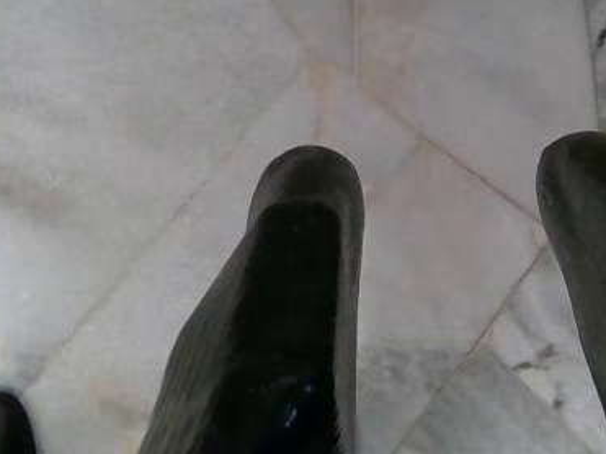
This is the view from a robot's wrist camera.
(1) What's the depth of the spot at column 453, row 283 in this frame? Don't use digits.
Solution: sixty-six centimetres
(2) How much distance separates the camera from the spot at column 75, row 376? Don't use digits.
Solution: sixty-eight centimetres
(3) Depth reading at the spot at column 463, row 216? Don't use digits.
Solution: sixty-six centimetres
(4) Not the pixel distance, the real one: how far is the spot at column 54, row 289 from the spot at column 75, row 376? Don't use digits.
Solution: nine centimetres
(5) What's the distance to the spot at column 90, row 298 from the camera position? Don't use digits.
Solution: sixty-nine centimetres
